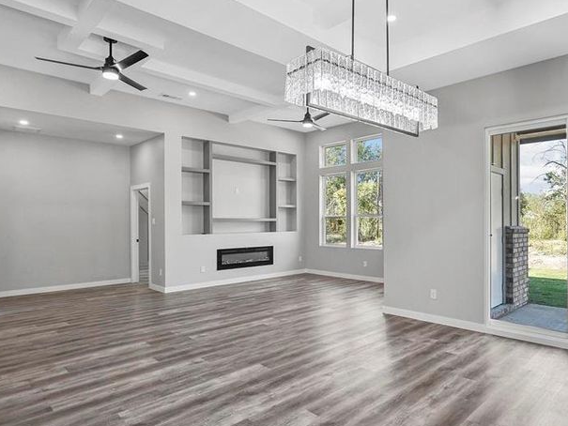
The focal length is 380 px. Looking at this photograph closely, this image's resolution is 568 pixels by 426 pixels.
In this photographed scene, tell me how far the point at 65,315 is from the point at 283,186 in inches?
209

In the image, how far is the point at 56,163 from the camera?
788 centimetres

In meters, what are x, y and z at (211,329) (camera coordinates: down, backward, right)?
(1.42, -4.71, -0.85)

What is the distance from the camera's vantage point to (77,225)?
8084mm

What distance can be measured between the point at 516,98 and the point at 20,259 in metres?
8.36

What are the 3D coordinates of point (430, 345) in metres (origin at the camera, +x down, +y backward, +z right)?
(1.38, -3.80, 1.53)

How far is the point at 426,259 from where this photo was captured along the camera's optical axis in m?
4.72

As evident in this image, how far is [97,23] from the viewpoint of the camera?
4.07 meters

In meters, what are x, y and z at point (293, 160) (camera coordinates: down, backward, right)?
(-1.29, -9.49, 0.28)

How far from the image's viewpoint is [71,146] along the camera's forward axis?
8.04 meters

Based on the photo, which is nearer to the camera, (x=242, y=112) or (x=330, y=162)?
(x=242, y=112)

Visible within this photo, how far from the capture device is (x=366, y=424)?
240 cm

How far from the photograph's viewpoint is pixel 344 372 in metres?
3.22

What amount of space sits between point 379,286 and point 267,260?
272cm

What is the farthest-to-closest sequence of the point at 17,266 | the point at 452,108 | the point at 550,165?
1. the point at 17,266
2. the point at 452,108
3. the point at 550,165

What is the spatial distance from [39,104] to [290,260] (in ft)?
18.4

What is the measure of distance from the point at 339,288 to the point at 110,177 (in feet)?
17.6

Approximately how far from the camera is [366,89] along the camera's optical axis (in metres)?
2.64

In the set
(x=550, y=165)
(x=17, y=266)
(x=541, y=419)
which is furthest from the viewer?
(x=17, y=266)

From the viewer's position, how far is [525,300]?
4.11 m

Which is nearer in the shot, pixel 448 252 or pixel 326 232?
pixel 448 252

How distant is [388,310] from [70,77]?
5.77 meters

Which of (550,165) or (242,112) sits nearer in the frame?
(550,165)
